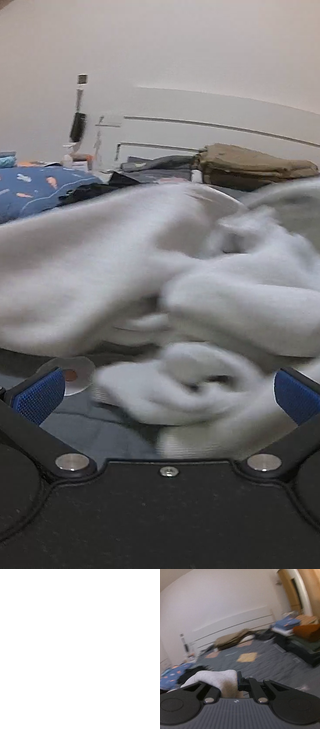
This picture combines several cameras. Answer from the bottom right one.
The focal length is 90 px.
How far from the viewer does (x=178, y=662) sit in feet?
6.572

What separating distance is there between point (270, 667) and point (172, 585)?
2731 millimetres

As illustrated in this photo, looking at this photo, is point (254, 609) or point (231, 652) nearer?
point (231, 652)

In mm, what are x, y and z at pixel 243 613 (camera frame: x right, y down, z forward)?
(82, -695, 1695)

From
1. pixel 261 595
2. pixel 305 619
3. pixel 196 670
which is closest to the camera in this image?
pixel 196 670

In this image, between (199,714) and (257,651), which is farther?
(257,651)

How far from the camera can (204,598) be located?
63.62 inches

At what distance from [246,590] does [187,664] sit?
1766 millimetres

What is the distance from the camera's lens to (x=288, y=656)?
26.92 inches

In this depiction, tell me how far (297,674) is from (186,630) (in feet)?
6.948

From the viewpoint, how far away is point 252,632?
5.295ft

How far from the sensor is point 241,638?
5.012ft

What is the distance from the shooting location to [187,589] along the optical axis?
4.959 feet

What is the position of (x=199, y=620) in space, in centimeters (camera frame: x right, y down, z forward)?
(-85.0, -60.9, 174.5)

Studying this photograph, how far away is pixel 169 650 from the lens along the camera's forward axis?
190.0 cm

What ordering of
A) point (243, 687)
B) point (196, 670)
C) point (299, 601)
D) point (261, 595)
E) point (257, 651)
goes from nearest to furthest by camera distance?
point (243, 687), point (196, 670), point (257, 651), point (299, 601), point (261, 595)

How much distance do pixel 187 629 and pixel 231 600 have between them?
116.3 centimetres

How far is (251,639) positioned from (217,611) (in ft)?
2.982

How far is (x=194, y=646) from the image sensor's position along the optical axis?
6.218 feet

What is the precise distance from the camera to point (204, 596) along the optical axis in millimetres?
1598

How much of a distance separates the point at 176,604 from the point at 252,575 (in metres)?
1.855

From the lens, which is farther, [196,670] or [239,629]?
[239,629]

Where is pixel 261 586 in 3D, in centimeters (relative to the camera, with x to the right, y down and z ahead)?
(45.3, -130.7, 157.8)
